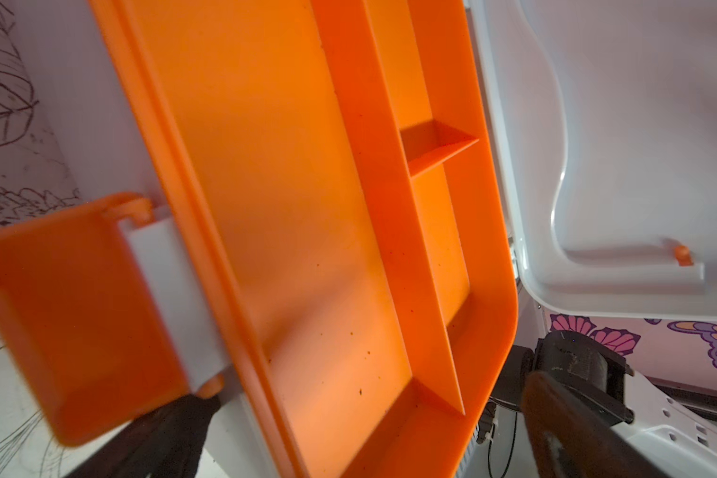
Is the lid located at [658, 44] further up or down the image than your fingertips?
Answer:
up
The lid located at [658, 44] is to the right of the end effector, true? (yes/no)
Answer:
yes
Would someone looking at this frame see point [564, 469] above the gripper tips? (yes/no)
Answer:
no
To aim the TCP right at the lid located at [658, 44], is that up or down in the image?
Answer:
up
